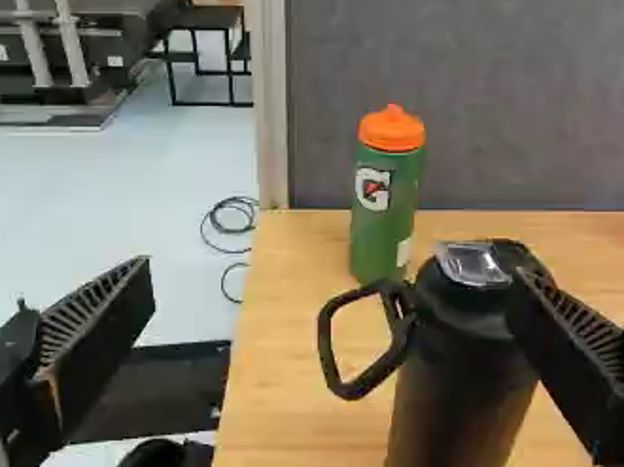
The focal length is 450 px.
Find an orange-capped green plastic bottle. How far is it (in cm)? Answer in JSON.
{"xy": [386, 239], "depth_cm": 50.2}
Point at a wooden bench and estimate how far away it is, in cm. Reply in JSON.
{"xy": [284, 409], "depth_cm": 40.3}
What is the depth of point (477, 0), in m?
0.57
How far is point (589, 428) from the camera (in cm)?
12.5
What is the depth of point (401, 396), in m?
0.25
